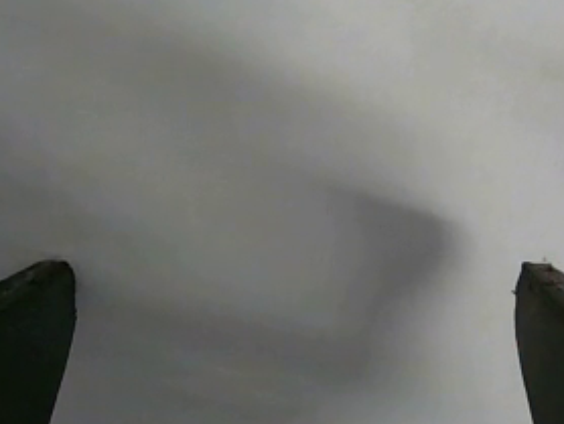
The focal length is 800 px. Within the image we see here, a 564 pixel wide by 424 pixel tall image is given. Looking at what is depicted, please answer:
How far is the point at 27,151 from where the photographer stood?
0.141 meters

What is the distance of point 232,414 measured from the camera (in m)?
0.176

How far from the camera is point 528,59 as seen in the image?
157 mm

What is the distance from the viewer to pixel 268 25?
142mm

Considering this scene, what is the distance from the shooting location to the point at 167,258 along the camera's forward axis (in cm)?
15.7

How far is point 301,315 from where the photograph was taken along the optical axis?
6.67 inches

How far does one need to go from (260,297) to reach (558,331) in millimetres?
65

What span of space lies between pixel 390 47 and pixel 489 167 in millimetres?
36

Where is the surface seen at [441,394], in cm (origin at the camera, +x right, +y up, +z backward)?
(3.8, -4.3, -18.9)

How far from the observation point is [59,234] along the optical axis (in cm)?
14.9

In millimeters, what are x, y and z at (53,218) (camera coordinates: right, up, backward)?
(-42, -1, -147)

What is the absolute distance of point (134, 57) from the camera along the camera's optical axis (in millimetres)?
139

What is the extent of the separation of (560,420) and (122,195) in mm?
85

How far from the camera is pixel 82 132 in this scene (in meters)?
0.142

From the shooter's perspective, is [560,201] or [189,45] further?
[560,201]

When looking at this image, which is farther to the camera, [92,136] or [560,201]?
[560,201]

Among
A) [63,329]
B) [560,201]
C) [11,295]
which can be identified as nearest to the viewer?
[11,295]

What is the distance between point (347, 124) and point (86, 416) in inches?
3.18

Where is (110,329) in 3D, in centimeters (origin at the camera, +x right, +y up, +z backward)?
(-3.4, -2.3, -16.0)

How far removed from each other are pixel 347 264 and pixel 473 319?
3.6cm

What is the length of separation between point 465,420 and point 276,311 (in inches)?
2.41

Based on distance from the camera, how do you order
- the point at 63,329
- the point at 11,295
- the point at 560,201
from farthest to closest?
the point at 560,201, the point at 63,329, the point at 11,295

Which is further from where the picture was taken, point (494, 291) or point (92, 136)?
point (494, 291)
